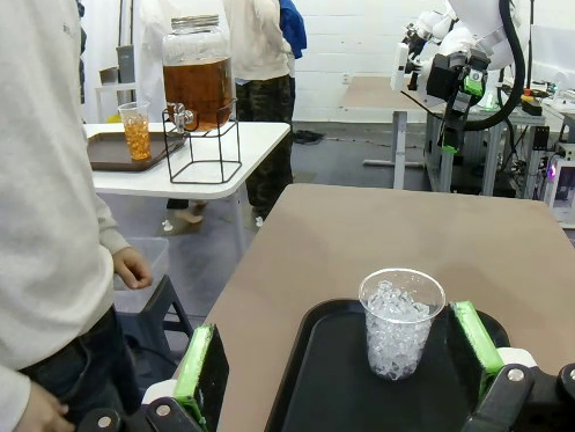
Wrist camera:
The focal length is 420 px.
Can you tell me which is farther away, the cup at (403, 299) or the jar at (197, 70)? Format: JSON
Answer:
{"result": "jar"}
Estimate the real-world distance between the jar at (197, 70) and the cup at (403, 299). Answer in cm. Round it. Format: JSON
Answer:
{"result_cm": 64}
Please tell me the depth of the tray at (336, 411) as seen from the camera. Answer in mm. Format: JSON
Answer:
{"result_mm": 407}
